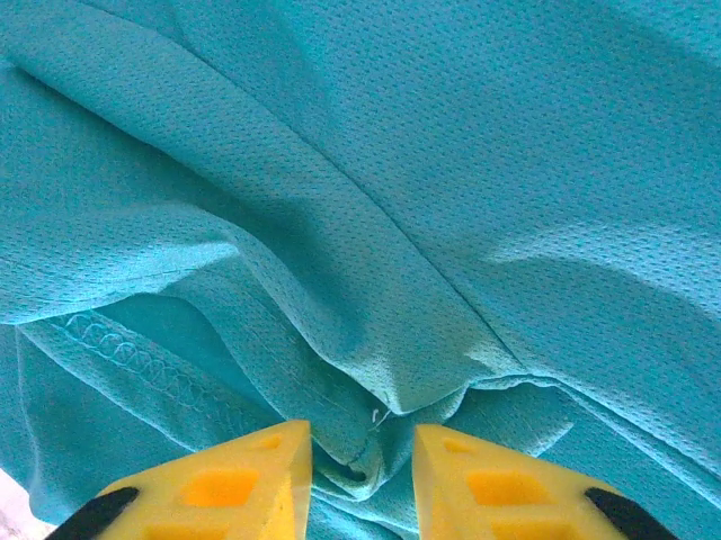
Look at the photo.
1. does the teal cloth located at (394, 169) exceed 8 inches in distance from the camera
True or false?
false
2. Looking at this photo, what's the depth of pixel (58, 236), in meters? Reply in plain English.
The range from the camera to pixel (58, 236) is 0.091 meters.
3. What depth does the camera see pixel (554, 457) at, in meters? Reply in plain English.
The distance from the camera to pixel (554, 457) is 0.099 meters.
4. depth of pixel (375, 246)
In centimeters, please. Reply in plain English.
Along the camera's viewing axis, pixel (375, 246) is 8.7 centimeters out.
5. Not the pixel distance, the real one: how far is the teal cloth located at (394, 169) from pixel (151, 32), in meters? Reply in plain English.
From the teal cloth located at (394, 169) to pixel (151, 32) it is 0.068 meters.
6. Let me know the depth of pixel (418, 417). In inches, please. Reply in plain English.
Pixel (418, 417) has a depth from the camera of 3.8 inches.
